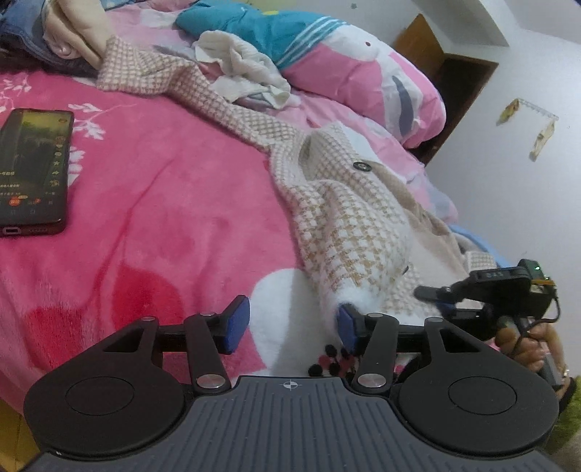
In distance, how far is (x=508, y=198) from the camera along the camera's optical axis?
4.392ft

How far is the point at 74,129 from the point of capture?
0.551ft

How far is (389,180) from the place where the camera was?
639 millimetres

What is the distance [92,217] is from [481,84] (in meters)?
2.766

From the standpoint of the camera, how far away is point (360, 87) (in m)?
0.759

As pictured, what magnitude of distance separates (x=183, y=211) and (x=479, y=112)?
8.078 feet

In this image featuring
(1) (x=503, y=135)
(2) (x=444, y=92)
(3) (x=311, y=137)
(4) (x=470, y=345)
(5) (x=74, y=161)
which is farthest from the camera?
(2) (x=444, y=92)

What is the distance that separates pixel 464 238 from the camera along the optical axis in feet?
2.284

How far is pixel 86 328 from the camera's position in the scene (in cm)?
8.9

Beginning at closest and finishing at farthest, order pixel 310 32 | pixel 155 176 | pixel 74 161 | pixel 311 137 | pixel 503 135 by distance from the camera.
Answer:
pixel 74 161, pixel 155 176, pixel 311 137, pixel 310 32, pixel 503 135

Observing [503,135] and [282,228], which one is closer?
[282,228]

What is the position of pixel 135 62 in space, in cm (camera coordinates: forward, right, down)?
(31.0, -25.4, -28.4)

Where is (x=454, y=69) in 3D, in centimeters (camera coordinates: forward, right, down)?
(202.6, 169.0, -176.9)

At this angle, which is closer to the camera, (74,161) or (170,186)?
(74,161)

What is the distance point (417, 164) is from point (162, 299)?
3.047 ft

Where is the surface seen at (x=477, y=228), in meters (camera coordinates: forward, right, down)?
(1.524, 1.255, -0.066)

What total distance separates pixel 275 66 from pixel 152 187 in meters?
0.710

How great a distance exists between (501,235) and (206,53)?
70.61 inches

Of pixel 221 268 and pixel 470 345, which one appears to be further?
pixel 221 268

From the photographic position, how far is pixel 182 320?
0.415ft

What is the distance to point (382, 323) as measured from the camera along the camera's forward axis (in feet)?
0.313

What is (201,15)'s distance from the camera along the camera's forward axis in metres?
0.552

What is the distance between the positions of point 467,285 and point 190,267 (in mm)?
274
